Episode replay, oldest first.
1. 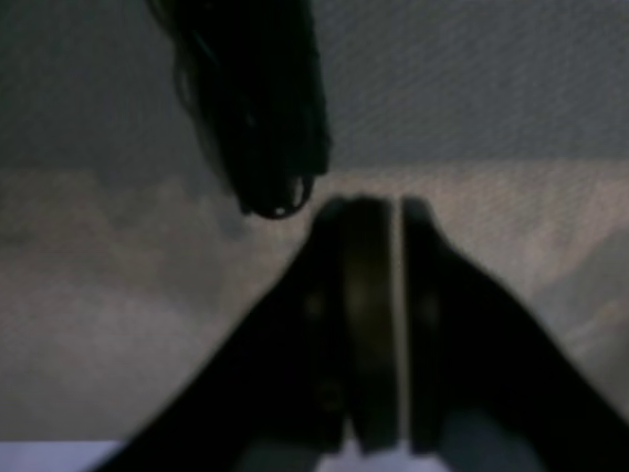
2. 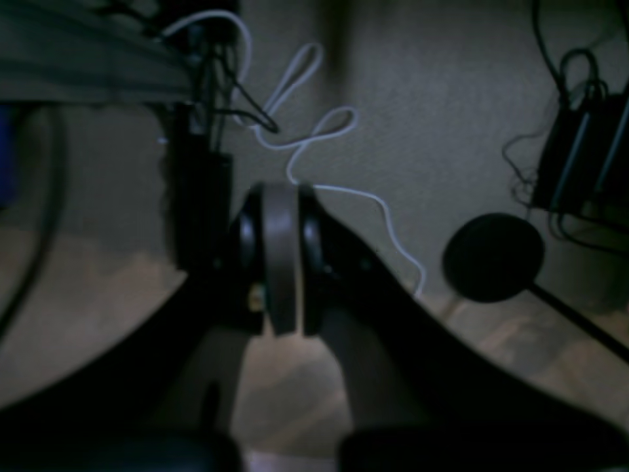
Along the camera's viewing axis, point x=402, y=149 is 47.7 cm out.
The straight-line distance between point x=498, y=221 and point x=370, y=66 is 27.7 cm.
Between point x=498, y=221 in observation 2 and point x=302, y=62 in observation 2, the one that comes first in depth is point x=302, y=62 in observation 2.
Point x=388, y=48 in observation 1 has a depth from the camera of 61.8 cm.
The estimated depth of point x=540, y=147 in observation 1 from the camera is 67.0 cm.
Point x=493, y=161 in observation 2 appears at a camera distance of 49.5 cm.
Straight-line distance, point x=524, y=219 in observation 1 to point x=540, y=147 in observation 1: 10.3 cm.
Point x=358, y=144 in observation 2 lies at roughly 46.9 cm from the camera.
